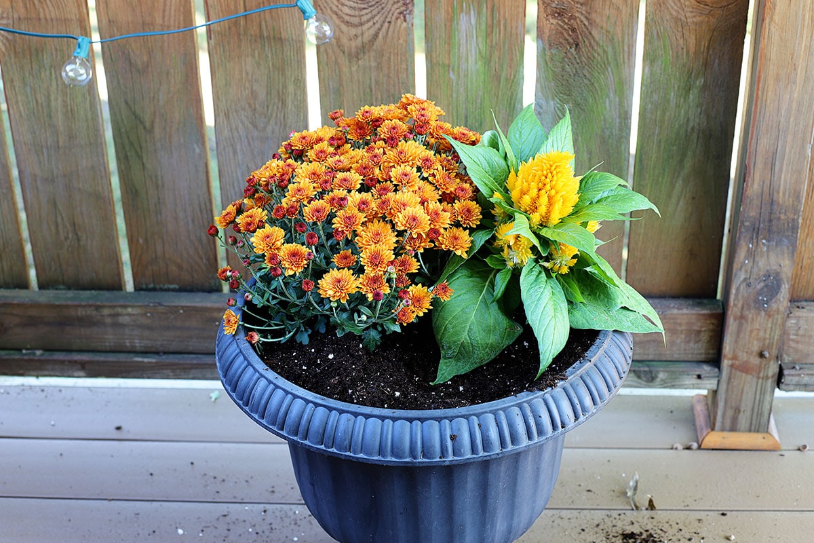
the green leaf located at (471,322) depth (from camera) ... 109.3 cm
distance between the yellow celosia flower located at (545,188) and the green leaf located at (471,322) ... 14.6 cm
depth reading for the yellow celosia flower located at (545,188) ... 105.0 cm
breadth of the yellow celosia flower located at (545,188) ... 7.4 cm
